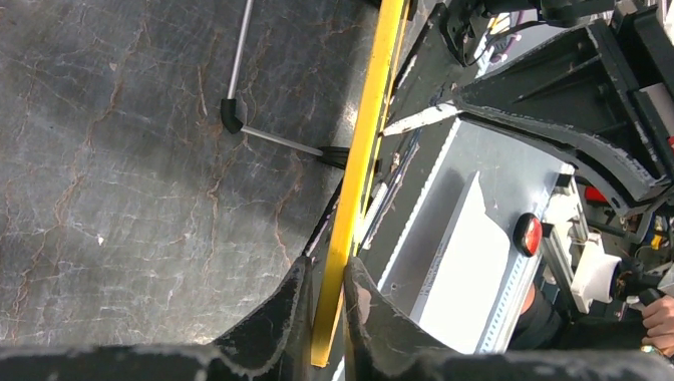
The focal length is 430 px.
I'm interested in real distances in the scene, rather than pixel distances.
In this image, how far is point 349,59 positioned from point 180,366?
38.9 centimetres

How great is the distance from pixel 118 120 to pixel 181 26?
7.4 cm

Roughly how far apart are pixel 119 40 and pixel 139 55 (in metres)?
0.014

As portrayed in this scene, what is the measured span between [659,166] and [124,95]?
11.57 inches

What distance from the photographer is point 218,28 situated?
0.304m

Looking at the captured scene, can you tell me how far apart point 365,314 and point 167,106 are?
0.789 ft

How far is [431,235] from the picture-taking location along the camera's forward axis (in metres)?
0.545

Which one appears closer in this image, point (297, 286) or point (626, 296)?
point (297, 286)

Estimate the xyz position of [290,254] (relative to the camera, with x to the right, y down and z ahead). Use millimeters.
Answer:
(-41, 57, 382)

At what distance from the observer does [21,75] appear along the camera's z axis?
22.8 cm

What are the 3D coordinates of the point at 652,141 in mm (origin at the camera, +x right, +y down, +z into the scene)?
(153, -24, 212)

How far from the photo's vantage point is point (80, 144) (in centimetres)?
25.2

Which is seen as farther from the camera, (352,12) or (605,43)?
(352,12)

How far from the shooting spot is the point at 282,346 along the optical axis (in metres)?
0.075

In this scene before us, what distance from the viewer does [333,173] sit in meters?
0.407

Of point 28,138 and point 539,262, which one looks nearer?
point 28,138

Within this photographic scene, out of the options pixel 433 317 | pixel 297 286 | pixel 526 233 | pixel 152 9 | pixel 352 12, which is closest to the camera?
pixel 297 286

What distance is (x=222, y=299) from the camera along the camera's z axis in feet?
1.106

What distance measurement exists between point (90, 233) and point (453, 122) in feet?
1.384

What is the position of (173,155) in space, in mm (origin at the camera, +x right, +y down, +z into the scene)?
(-111, -23, 294)

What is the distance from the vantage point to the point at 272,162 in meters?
0.354

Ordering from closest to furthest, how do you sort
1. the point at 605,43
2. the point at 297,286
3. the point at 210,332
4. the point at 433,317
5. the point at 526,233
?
1. the point at 297,286
2. the point at 605,43
3. the point at 210,332
4. the point at 433,317
5. the point at 526,233

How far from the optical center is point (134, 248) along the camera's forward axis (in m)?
0.283
